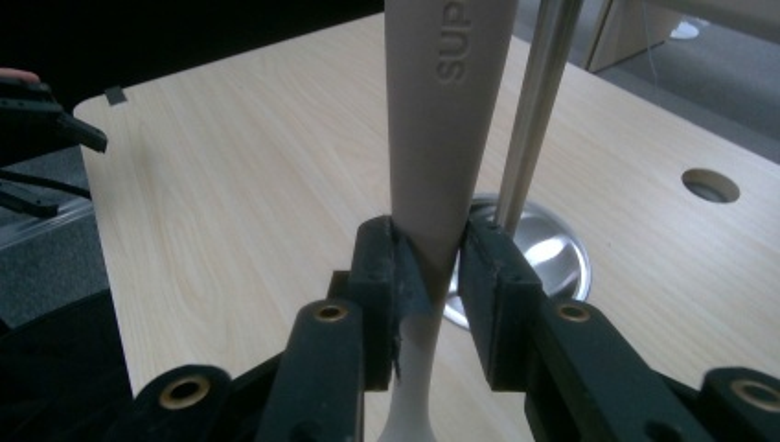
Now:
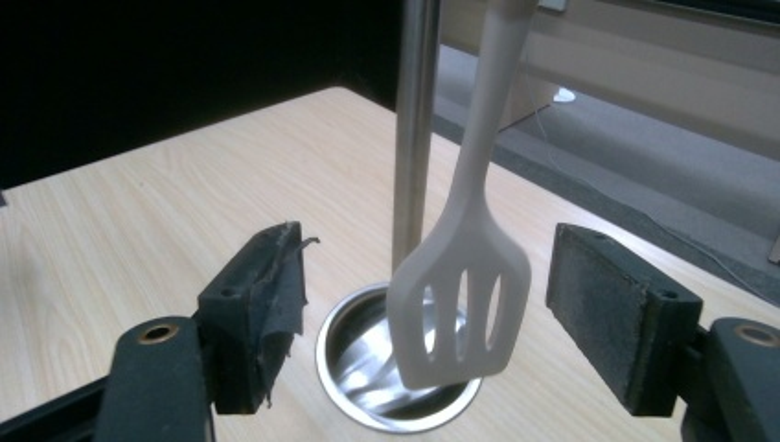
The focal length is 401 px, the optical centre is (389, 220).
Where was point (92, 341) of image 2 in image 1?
[201, 222]
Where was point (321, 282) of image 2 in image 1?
hidden
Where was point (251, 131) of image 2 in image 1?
[344, 41]
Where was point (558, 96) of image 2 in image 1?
[676, 32]
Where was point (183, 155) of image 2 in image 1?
[278, 62]
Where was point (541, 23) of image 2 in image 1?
out of view
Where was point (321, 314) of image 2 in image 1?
hidden
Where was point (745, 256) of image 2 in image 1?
out of view
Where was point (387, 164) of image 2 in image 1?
hidden
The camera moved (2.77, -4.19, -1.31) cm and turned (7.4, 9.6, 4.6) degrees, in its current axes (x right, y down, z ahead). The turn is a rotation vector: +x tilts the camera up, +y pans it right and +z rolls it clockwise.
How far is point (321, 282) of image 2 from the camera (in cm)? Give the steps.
Match in image 1: hidden, so can't triangulate
Depth by eye ~ 40.4 cm
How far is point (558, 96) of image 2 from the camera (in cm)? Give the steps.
Match in image 1: (676, 32)
Lens distortion: small
With the camera's turn undone = (676, 32) rotated by (-7.4, -9.6, -4.6) degrees = (562, 89)
Disparity in y = 89 - 96 = -7 px, too small to triangulate
Depth by eye ~ 210.1 cm
